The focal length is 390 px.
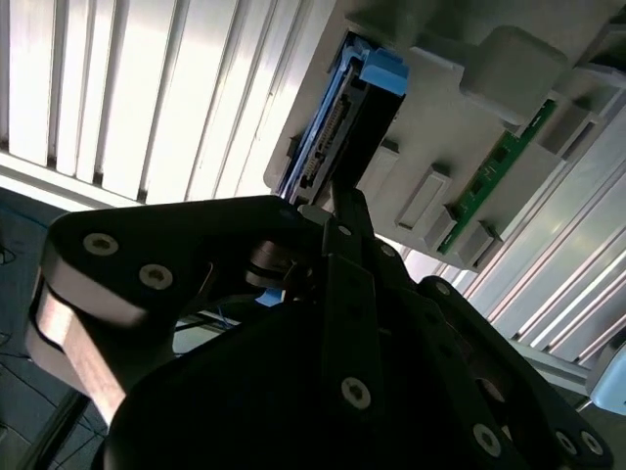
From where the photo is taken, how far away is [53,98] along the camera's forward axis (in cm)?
30.3

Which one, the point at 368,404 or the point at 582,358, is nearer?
the point at 368,404

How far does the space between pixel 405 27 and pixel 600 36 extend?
126 mm

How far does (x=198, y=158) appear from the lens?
1.056 ft

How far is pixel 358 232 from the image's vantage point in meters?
0.128

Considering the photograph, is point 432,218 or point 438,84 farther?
point 432,218

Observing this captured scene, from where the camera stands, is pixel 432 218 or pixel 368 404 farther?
pixel 432 218

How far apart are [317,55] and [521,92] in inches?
6.44

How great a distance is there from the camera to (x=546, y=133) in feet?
0.935

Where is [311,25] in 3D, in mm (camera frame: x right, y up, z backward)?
(0, 143, -267)

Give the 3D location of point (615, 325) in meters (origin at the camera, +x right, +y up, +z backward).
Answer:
(0.307, -0.094, -0.387)

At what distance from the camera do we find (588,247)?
34.3cm

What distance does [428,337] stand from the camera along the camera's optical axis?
3.42 inches

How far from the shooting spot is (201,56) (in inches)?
11.06

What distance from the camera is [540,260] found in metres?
0.353

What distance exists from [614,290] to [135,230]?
435mm

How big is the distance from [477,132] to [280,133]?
5.95 inches
